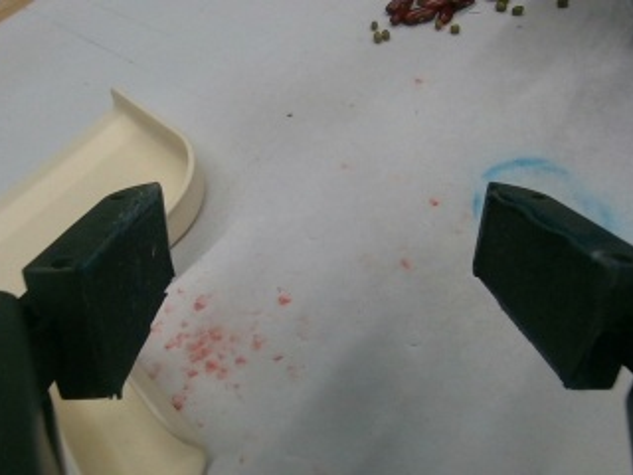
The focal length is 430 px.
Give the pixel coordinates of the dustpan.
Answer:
(74, 212)

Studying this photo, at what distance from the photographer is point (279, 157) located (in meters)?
0.195

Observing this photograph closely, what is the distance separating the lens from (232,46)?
24.9 centimetres

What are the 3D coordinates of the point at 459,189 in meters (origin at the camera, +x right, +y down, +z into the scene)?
(0.056, -0.019, 0.170)

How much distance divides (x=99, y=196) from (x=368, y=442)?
0.517ft

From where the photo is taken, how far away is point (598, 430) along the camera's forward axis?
0.120 m

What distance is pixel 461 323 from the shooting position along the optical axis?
142 millimetres

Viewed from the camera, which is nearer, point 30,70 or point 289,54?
point 289,54

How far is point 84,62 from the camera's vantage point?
10.57 inches

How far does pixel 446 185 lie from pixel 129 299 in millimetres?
129

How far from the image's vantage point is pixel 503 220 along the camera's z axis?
8.0 cm

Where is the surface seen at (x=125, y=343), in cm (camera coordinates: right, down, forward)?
(-3.7, 2.1, 8.3)

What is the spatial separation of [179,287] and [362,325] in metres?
0.073

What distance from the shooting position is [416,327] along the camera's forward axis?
144 mm

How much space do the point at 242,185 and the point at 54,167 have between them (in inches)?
4.09

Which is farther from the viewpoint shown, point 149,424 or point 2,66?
point 2,66

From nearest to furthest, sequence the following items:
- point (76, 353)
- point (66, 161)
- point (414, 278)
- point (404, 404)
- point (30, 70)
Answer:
point (76, 353) → point (404, 404) → point (414, 278) → point (66, 161) → point (30, 70)

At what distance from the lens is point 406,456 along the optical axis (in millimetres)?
124
